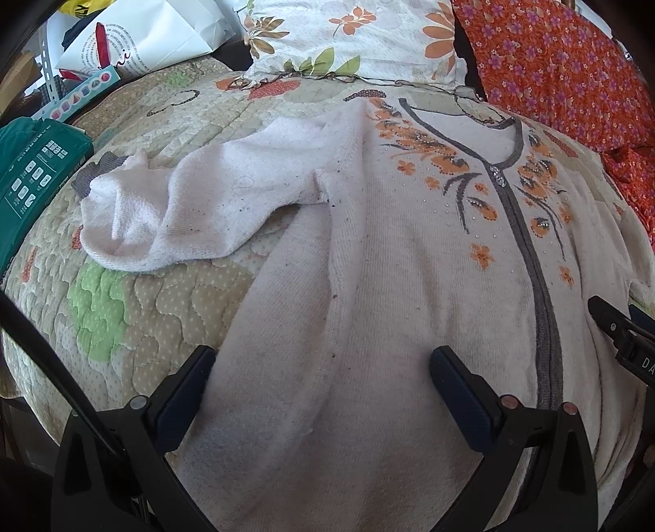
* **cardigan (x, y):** (408, 266)
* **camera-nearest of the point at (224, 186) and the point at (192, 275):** the point at (192, 275)
